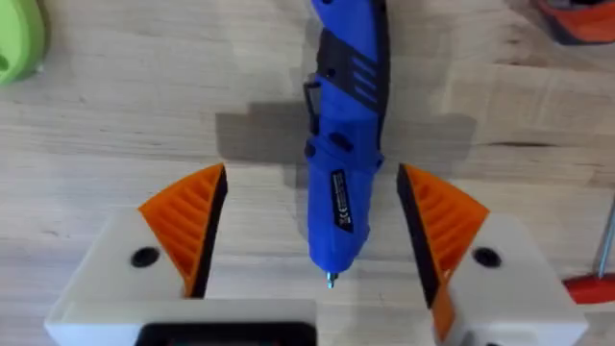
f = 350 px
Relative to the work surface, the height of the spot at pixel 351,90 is 37 mm.
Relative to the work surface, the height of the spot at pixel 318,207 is 39 mm.
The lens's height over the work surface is 247 mm.
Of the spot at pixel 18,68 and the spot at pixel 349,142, the spot at pixel 18,68 is lower.
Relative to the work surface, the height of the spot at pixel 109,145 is 0 mm.
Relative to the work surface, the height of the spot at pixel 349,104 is 38 mm.
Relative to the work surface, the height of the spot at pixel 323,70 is 32 mm.
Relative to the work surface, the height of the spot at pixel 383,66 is 33 mm.
